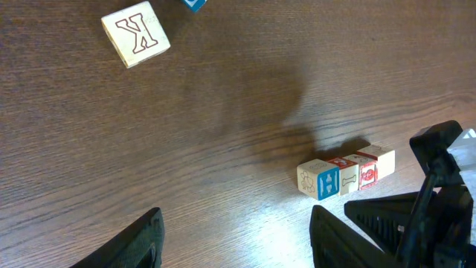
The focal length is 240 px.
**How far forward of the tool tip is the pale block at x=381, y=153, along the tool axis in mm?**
173 millimetres

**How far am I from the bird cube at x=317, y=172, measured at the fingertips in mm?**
168 millimetres

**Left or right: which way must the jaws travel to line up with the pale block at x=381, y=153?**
right

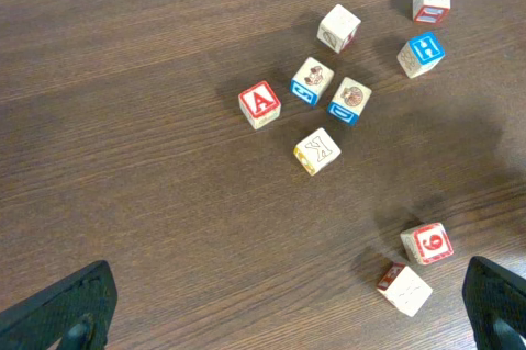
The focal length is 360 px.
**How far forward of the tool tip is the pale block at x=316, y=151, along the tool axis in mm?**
226 millimetres

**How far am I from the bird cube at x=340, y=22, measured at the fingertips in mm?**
326 millimetres

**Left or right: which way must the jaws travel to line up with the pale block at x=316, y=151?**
right

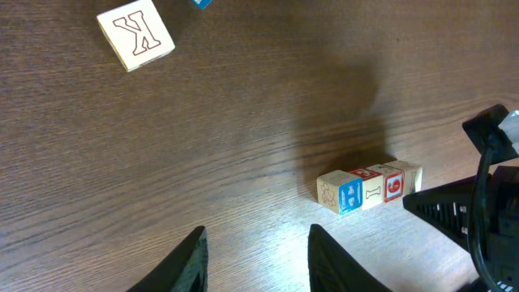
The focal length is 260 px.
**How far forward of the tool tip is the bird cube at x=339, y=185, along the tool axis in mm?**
130 millimetres

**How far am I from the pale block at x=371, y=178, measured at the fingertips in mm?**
197 millimetres

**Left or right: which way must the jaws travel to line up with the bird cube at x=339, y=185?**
right

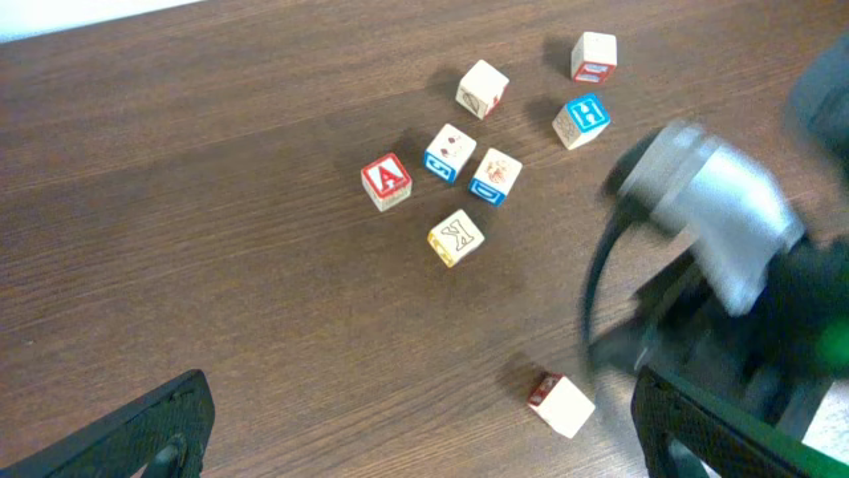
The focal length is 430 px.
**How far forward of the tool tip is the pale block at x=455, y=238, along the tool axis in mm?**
226 millimetres

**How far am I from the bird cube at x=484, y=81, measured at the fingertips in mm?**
326 millimetres

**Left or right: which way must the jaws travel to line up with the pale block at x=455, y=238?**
right

